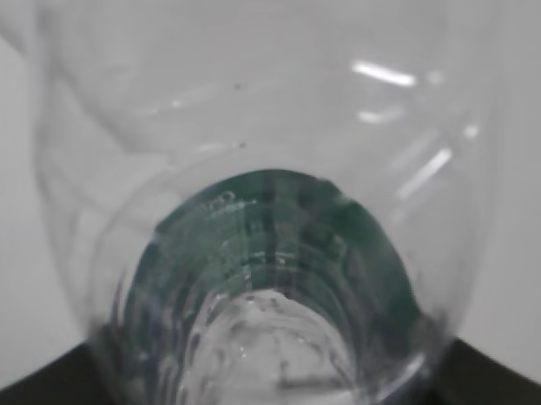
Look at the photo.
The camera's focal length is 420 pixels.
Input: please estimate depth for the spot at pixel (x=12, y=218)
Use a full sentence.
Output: The camera is separated from the spot at pixel (x=12, y=218) by 35.9 cm.
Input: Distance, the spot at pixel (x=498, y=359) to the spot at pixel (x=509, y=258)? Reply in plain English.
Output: Straight-line distance, the spot at pixel (x=498, y=359) to the spot at pixel (x=509, y=258): 11.3 cm.
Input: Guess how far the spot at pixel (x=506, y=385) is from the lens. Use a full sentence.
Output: The scene depth at the spot at pixel (x=506, y=385) is 6.5 cm.
